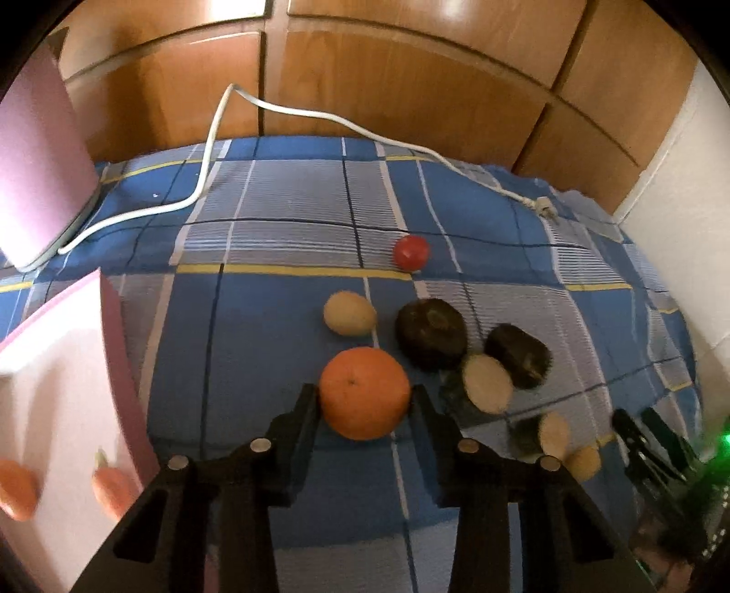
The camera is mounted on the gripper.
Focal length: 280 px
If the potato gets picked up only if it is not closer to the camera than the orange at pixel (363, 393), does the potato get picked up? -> yes
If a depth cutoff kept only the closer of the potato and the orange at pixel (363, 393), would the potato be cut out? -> yes
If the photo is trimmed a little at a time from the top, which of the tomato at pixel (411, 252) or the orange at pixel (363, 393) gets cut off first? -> the tomato
